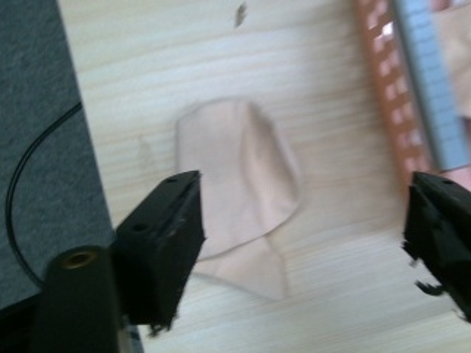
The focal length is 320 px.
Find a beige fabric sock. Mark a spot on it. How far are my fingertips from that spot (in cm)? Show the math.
Where the fingertips would meet: at (305, 197), depth ≈ 11.4 cm
Beige fabric sock: at (231, 143), depth ≈ 19.2 cm
Forward = object depth − fingertip depth = 19.2 − 11.4 = 7.8 cm
Right of the fingertips ≈ -3.7 cm
Down from the fingertips ≈ -2.7 cm
Straight-line distance = √(forward² + right² + down²) = √(7.8² + (-3.7)² + (-2.7)²) = 9.0 cm
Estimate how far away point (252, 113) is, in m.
0.197
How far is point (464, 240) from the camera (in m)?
0.076
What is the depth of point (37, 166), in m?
0.799
